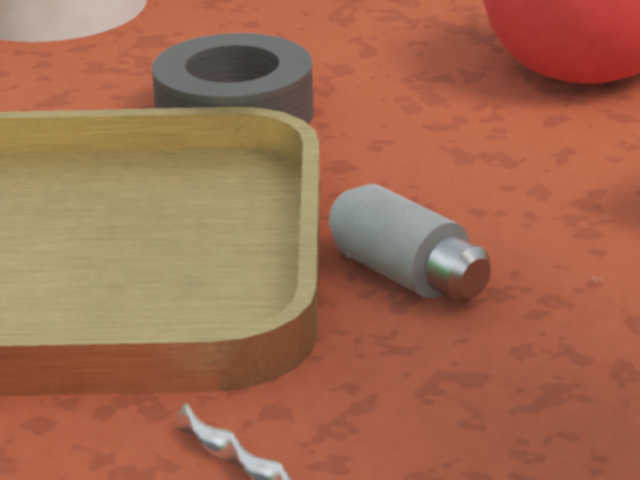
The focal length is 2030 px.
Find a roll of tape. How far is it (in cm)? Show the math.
Pixel: (231, 62)
Endpoints: (152, 65), (312, 82)
Span in the image = √((312 - 152)² + (82 - 65)²) = 161 px
Actual span ≈ 5.5 cm
Depth = focal length × actual span / span in the image = 2030 × 5.5 / 161 = 69.3 cm
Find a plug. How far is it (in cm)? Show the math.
Pixel: (409, 244)
Endpoints: (392, 279), (427, 209)
Span in the image = √((427 - 392)² + (279 - 209)²) = 78 px
Actual span ≈ 2.3 cm
Depth = focal length × actual span / span in the image = 2030 × 2.3 / 78 = 59.9 cm
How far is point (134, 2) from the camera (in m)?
0.78
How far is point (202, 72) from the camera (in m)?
0.70
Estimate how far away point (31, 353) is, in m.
0.54
